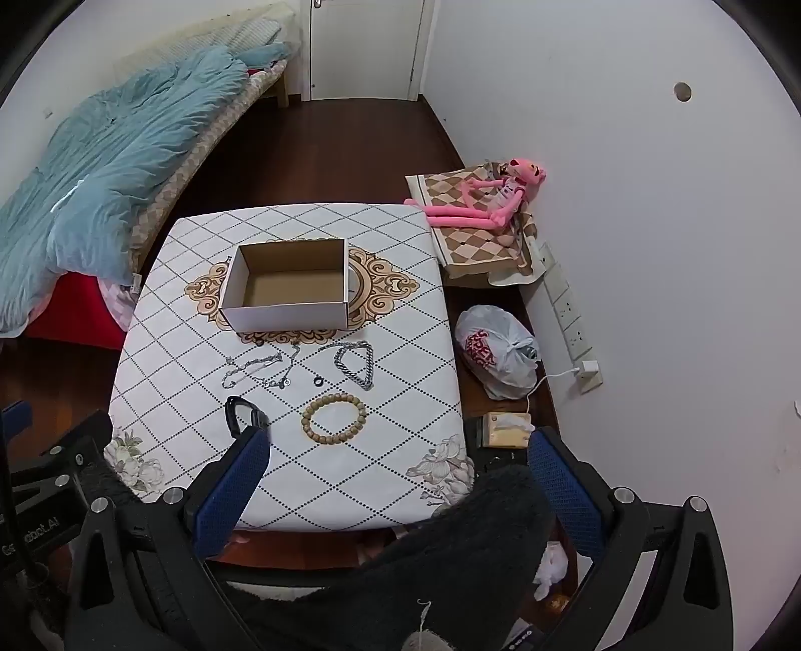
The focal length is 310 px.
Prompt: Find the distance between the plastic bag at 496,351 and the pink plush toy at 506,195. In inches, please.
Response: Roughly 19.1in.

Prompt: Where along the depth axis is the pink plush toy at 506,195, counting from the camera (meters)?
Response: It's roughly 0.837m from the lens.

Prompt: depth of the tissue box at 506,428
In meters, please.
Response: Its depth is about 0.770m.

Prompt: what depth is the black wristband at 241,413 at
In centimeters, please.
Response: Its depth is about 38.0cm.

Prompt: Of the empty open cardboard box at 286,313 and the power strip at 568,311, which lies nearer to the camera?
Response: Should be the empty open cardboard box.

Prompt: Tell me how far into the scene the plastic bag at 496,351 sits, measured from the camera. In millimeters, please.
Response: Somewhere near 775mm.

